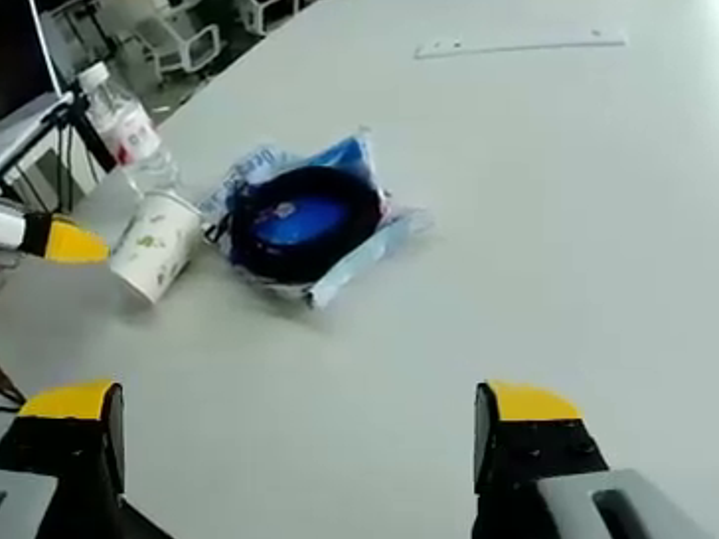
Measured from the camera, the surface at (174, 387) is 25.1 centimeters away.
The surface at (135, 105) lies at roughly 36.4 centimeters from the camera.
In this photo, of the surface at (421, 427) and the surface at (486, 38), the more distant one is the surface at (486, 38).
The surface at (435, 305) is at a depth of 24.4 centimeters.
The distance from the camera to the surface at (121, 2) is 362.2 centimeters.
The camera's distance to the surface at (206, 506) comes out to 18.9 centimeters.
